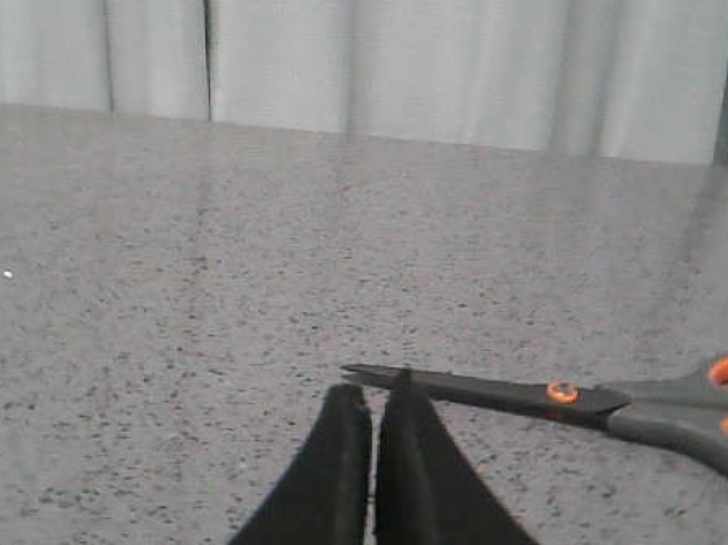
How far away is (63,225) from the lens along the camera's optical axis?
15.90 inches

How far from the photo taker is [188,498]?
0.239 metres

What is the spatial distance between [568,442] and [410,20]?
1.312 ft

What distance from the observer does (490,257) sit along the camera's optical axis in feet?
1.377

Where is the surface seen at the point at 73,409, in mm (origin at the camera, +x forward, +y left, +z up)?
(271, 96, -45)

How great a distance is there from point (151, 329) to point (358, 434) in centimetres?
23.9

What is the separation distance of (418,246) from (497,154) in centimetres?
20.5

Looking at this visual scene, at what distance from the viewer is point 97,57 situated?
1.888 feet

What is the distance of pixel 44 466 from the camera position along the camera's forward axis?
0.245 m

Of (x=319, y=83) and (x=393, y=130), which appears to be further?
(x=393, y=130)

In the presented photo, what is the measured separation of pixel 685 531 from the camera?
9.81 inches

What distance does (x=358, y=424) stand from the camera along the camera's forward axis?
0.328 ft

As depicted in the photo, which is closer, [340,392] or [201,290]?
[340,392]

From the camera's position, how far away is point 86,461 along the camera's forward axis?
0.816ft

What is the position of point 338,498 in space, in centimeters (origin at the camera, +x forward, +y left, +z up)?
(8.3, 0.3, -2.3)

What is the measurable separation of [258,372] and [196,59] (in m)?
0.347

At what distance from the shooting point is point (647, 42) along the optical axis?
582 mm

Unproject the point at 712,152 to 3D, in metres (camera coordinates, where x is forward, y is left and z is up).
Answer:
(0.636, -0.281, 0.097)

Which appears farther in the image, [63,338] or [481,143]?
[481,143]

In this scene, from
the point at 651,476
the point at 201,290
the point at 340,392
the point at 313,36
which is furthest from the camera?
the point at 313,36

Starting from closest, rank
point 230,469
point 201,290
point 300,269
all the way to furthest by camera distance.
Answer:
point 230,469
point 201,290
point 300,269

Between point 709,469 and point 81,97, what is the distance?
19.26 inches

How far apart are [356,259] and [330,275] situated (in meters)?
0.025
